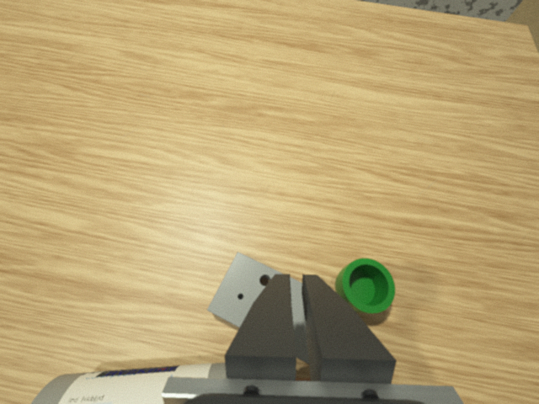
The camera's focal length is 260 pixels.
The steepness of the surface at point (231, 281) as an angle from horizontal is 0 deg.
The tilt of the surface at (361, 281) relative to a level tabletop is 0 deg.
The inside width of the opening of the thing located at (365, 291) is 1.2 inches.
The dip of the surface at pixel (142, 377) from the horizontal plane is 65 deg.
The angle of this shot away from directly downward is 24 deg.
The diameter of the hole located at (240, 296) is 0.2 inches.
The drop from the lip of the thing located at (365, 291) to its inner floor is 0.9 inches.
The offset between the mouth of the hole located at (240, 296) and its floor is 0.4 inches.
